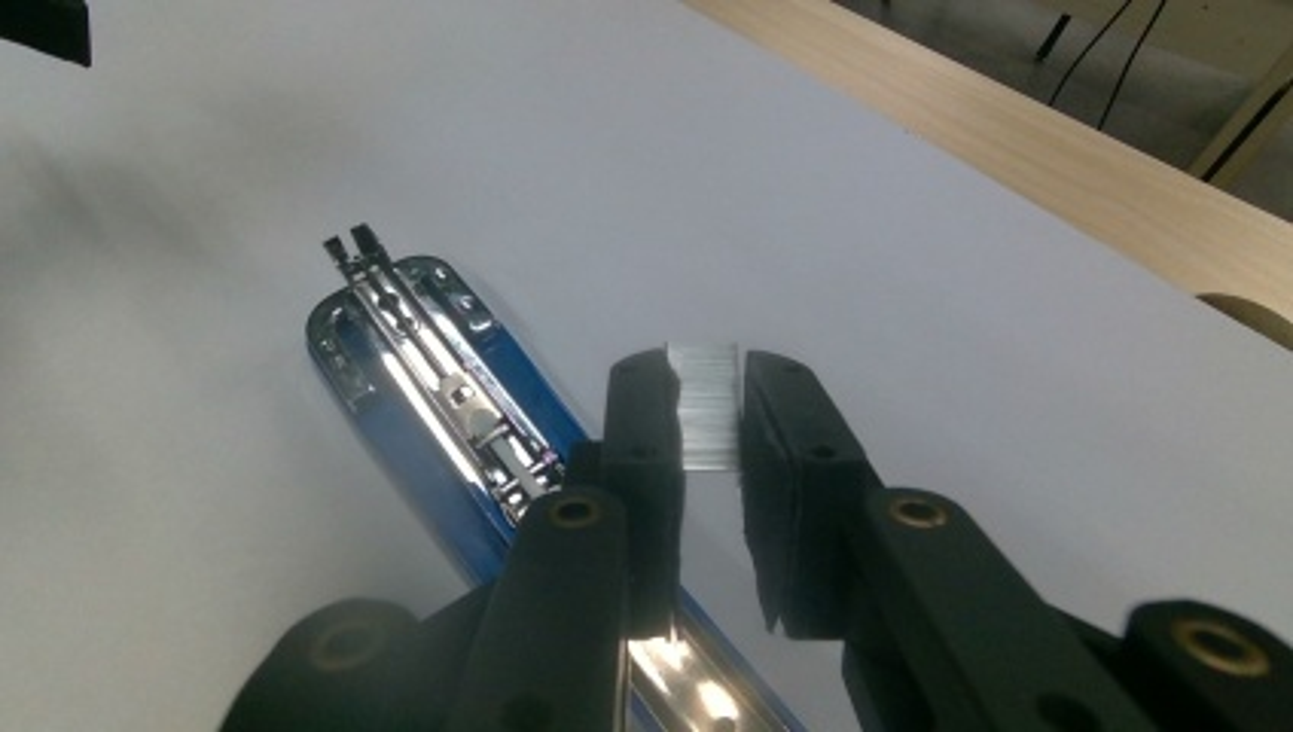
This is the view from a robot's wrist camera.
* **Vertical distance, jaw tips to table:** 0.091 m
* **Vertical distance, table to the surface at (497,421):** 0.031 m
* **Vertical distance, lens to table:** 0.187 m
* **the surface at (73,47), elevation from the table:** 0.063 m
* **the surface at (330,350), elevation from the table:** 0.016 m
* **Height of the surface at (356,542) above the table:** 0.000 m
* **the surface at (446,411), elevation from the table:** 0.029 m
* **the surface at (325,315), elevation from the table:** 0.017 m
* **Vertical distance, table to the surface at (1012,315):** 0.000 m
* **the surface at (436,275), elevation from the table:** 0.018 m
